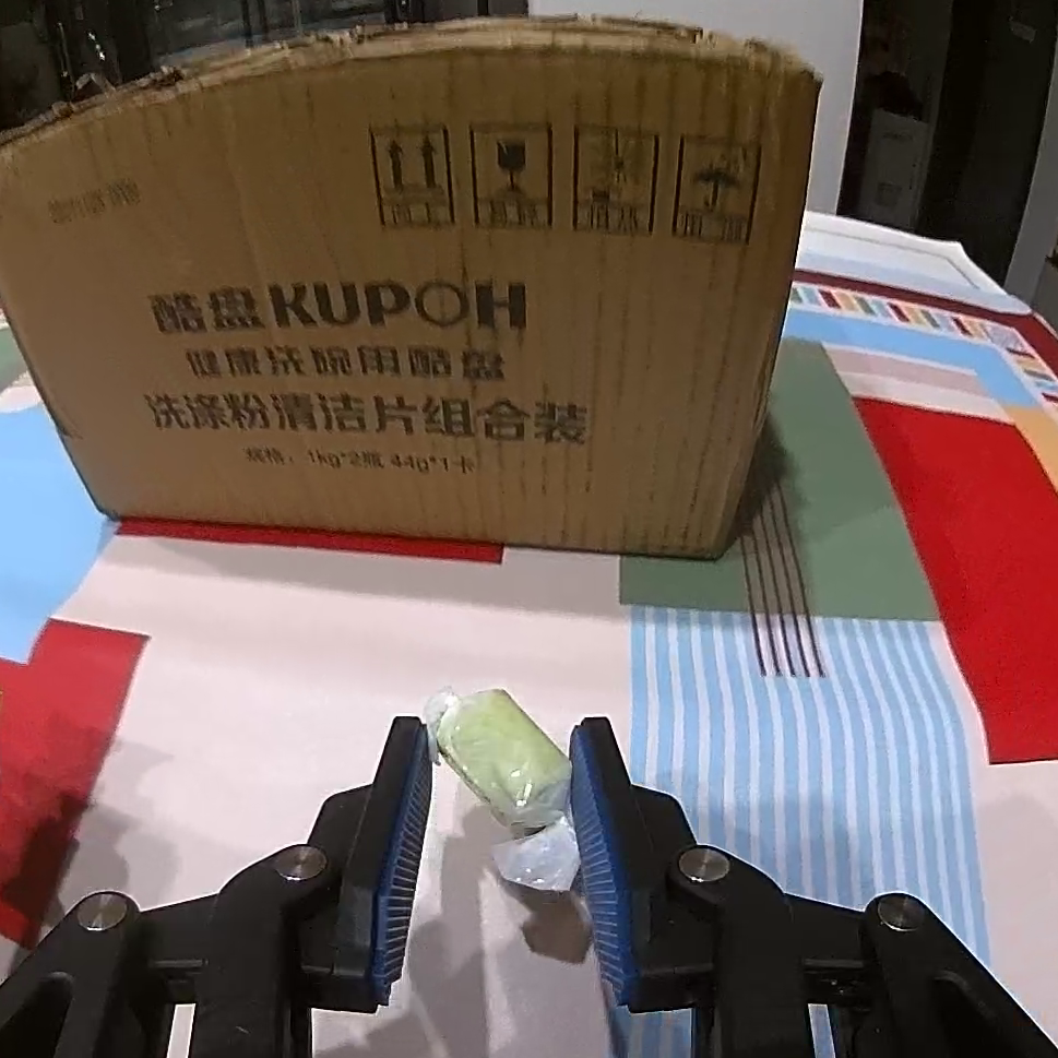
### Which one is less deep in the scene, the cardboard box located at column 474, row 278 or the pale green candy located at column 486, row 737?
the pale green candy

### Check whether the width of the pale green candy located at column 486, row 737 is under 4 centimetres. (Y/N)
Y

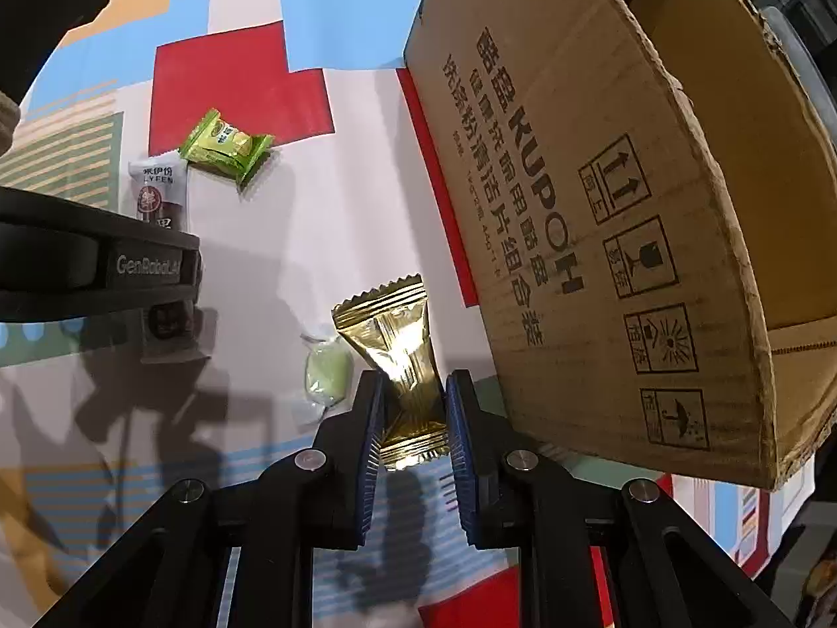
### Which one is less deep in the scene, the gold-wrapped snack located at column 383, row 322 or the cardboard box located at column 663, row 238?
the cardboard box

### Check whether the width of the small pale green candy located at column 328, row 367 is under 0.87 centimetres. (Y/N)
N

